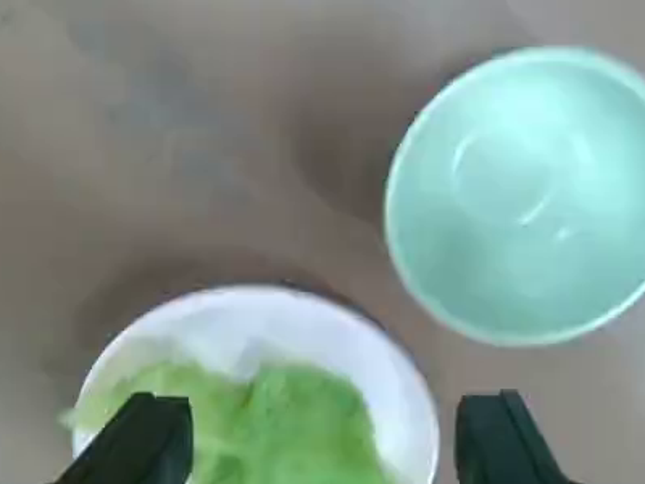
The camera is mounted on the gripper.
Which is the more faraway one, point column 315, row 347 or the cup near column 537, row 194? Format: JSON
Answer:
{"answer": "point column 315, row 347"}
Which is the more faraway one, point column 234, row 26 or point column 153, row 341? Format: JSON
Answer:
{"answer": "point column 153, row 341"}
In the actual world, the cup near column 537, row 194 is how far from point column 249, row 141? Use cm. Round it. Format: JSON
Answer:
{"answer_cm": 13}
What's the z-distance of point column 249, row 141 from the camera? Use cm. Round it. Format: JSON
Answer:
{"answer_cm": 29}
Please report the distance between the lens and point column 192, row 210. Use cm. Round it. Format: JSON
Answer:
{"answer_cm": 30}
